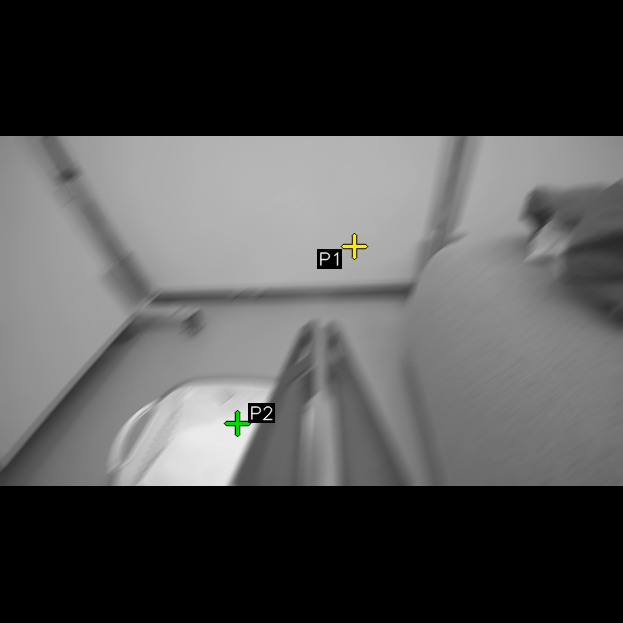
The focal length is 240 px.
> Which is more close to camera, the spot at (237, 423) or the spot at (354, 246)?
the spot at (237, 423)
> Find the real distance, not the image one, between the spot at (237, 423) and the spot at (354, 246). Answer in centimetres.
roughly 56.0 cm
